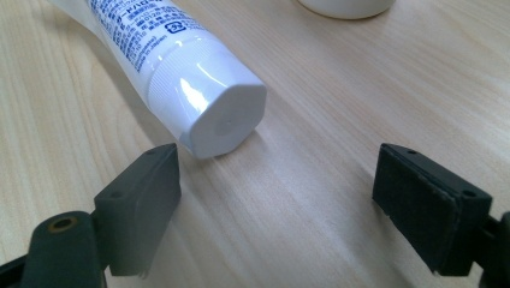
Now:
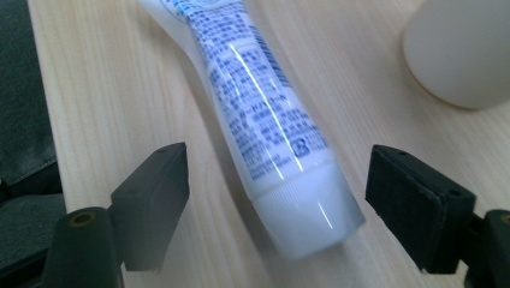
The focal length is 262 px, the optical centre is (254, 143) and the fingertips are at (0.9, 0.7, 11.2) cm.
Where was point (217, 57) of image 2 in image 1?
out of view
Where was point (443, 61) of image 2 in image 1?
out of view
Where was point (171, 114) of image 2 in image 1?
[78, 82]
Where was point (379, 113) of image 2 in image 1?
[284, 41]
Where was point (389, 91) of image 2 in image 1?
[288, 23]
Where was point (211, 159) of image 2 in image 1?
[121, 107]
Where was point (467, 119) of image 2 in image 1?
[365, 29]
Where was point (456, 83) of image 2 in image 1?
out of view
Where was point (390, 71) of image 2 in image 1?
[285, 9]
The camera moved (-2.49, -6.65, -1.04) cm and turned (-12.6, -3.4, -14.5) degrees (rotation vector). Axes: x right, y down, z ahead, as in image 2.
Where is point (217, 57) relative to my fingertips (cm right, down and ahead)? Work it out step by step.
Same point in image 1: out of view, so can't triangulate
Estimated depth ≈ 10.2 cm
Right of the camera = (x - centre x) * depth / focal length = (217 - 254) * 10.2 / 262 = -1.4 cm
Down from the camera = (y - centre y) * depth / focal length = (57 - 143) * 10.2 / 262 = -3.3 cm
Offset = (right, down, depth) - fingertips = (-1.4, -3.3, 10.2) - (0.9, 0.7, 11.2) = (-2.3, -4.0, -1.0) cm
Is that point where the fingertips would close? no
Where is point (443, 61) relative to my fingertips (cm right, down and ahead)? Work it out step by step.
Same point in image 1: out of view, so can't triangulate
Estimated depth ≈ 12.5 cm
Right of the camera = (x - centre x) * depth / focal length = (443 - 254) * 12.5 / 262 = 9.0 cm
Down from the camera = (y - centre y) * depth / focal length = (61 - 143) * 12.5 / 262 = -3.9 cm
Offset = (right, down, depth) - fingertips = (9.0, -3.9, 12.5) - (0.9, 0.7, 11.2) = (8.1, -4.6, 1.3) cm
Is that point where the fingertips would close? no
